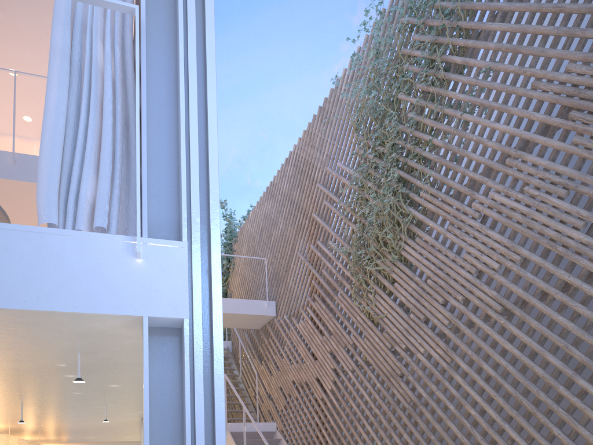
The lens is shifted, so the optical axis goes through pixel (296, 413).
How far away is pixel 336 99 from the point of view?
404cm

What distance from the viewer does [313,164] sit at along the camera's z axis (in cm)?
446

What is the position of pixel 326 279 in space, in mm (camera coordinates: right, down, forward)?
(262, -1182, 4187)

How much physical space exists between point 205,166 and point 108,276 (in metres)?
0.35

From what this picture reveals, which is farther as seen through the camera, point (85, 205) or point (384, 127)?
point (384, 127)

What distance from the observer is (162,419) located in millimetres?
1005

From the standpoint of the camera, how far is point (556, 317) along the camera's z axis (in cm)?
209

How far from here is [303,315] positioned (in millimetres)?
4456

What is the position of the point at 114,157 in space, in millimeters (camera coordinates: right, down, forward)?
(-413, -581, 1081)

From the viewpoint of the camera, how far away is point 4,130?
388cm

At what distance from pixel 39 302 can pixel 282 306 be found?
434 centimetres

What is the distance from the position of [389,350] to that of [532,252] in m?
1.13

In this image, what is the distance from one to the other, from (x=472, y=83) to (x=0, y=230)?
2.66 metres

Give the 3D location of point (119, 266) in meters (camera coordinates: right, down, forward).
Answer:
(-0.35, -0.29, 0.95)

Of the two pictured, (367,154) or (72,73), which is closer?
(72,73)

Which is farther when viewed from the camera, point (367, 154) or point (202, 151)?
point (367, 154)

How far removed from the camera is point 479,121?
98.5 inches

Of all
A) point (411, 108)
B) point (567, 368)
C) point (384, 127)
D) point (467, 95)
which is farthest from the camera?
point (384, 127)

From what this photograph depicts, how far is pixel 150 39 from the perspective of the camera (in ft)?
3.59

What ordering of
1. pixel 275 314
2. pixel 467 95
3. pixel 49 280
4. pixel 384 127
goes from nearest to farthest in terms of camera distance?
pixel 49 280 → pixel 467 95 → pixel 384 127 → pixel 275 314

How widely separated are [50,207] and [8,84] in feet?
11.4

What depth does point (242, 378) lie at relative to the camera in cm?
610

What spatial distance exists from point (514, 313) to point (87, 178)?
196 centimetres
